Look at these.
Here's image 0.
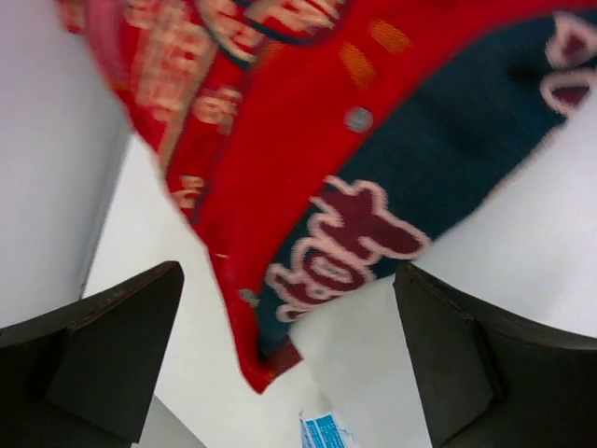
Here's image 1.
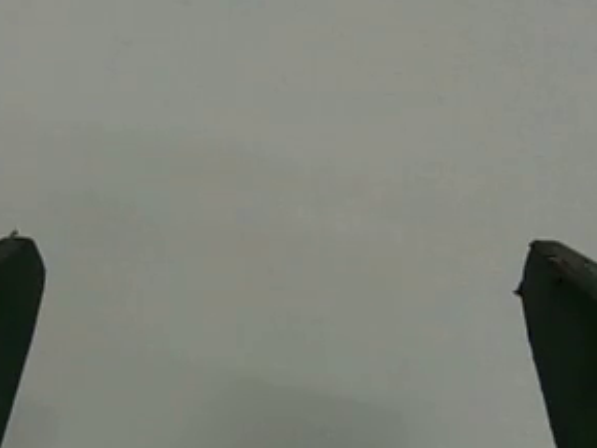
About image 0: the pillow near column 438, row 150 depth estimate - 0.161 m.
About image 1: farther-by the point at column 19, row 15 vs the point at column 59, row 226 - 0.051 m.
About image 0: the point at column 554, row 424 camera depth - 0.060 m.
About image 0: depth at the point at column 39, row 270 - 0.552 m.
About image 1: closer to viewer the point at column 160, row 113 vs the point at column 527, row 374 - The point at column 527, row 374.
